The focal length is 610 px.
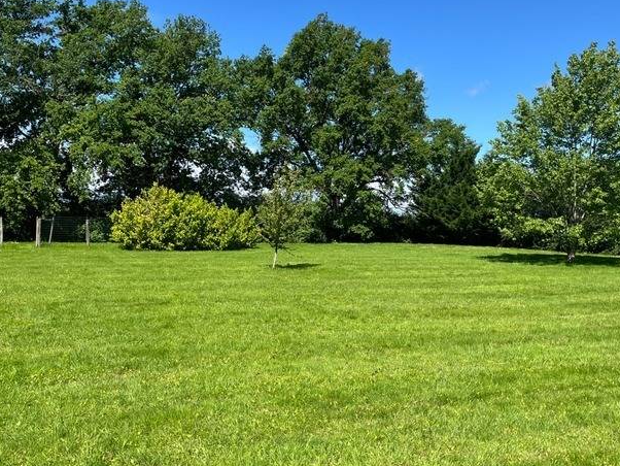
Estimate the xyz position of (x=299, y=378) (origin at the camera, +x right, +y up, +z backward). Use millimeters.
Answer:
(-100, -1366, -5707)

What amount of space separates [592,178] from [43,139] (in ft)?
84.3

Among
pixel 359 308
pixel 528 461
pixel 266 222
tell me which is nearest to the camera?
pixel 528 461

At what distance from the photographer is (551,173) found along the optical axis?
19171 millimetres

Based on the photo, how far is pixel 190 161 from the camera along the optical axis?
116ft

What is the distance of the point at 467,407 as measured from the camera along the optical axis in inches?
190

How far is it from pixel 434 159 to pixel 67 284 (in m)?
30.7

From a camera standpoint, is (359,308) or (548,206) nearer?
(359,308)

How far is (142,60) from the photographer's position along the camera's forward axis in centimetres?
3354

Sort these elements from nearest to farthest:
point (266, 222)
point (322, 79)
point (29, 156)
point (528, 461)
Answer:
point (528, 461)
point (266, 222)
point (29, 156)
point (322, 79)

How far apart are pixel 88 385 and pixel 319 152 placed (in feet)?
104

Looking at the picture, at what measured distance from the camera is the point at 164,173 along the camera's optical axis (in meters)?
34.9

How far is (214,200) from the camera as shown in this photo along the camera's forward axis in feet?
119

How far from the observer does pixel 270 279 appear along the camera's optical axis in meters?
13.8

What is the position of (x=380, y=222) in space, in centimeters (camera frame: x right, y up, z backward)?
(440, 68, -3776)

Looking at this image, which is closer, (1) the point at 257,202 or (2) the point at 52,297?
(2) the point at 52,297

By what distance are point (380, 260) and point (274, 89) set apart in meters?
20.3

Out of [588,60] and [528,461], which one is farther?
[588,60]

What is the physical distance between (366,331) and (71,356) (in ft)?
11.8

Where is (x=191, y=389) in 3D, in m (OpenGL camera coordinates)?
(-1.04, -1.36, -5.35)

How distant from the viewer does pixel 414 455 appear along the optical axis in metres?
3.91

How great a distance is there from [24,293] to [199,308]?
3.44 m

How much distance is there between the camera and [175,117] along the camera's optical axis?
32035 millimetres
